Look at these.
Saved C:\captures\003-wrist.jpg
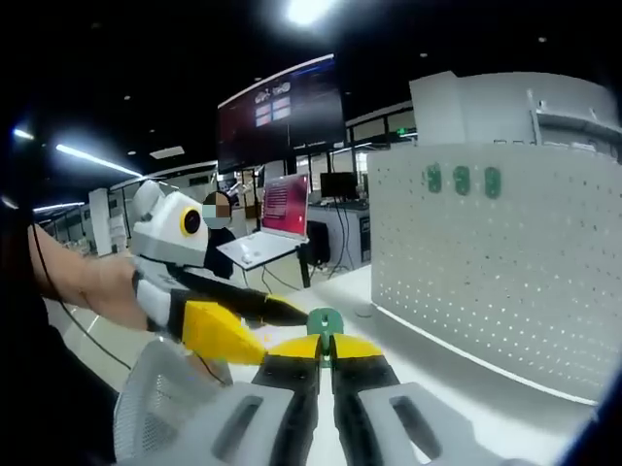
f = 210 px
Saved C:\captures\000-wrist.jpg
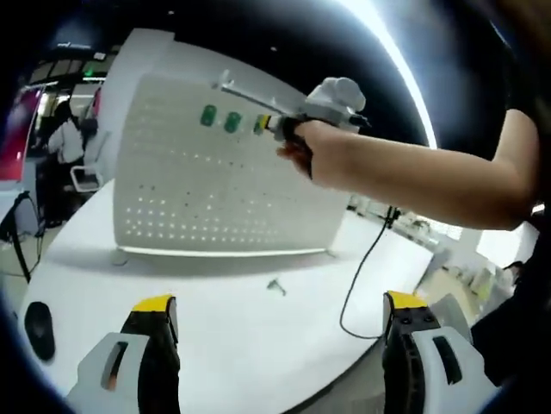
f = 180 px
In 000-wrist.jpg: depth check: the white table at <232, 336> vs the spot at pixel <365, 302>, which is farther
the spot at pixel <365, 302>
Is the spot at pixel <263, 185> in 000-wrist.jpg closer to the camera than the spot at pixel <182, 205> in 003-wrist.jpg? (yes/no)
no
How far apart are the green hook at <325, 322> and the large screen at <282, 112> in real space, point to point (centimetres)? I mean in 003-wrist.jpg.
71.0 cm
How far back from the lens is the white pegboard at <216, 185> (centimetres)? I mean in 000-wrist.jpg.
37.5 cm
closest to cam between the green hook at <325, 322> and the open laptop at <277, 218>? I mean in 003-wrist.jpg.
the green hook
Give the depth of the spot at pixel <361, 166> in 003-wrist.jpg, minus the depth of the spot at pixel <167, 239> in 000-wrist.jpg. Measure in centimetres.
405.0 cm
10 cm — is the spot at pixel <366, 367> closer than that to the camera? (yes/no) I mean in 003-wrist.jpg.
yes
